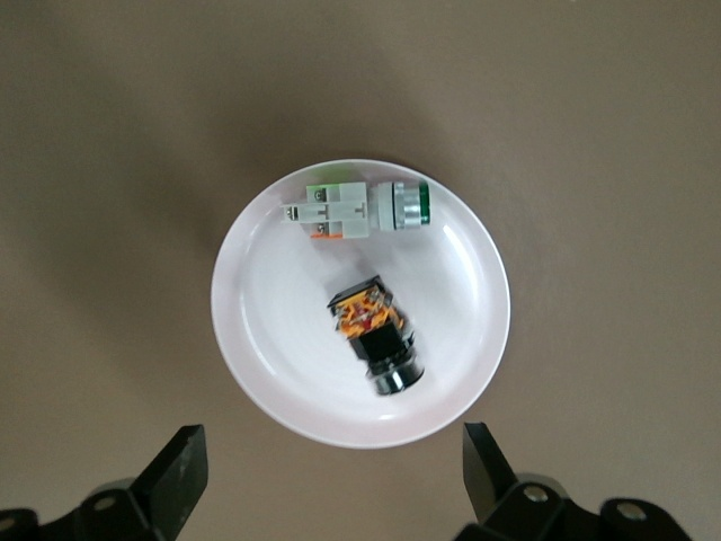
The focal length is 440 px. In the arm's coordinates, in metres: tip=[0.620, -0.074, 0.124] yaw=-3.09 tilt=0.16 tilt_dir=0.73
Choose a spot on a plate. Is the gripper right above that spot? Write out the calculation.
Plate: pixel (276, 276)
Going straight down, the gripper lands at: (363, 338)
Error right in the image ≈ -0.058 m
Error up in the image ≈ 0.031 m
Image right, in the arm's axes = (cos(yaw), sin(yaw)) = (cos(-3.09), sin(-3.09)) = (-0.999, -0.052)
Image up, in the arm's axes = (-sin(yaw), cos(yaw)) = (0.052, -0.999)
Move = error right × image right + error up × image up = -0.058 × (-0.999, -0.052) + 0.031 × (0.052, -0.999) = (0.060, -0.028) m
New position = tip + move = (0.620, -0.074) + (0.060, -0.028) = (0.680, -0.102) m
Length of the move = √(0.060² + (-0.028)²) = 0.066 m
Lined up (within 0.02 m)? 0.066 ≥ 0.02, so no
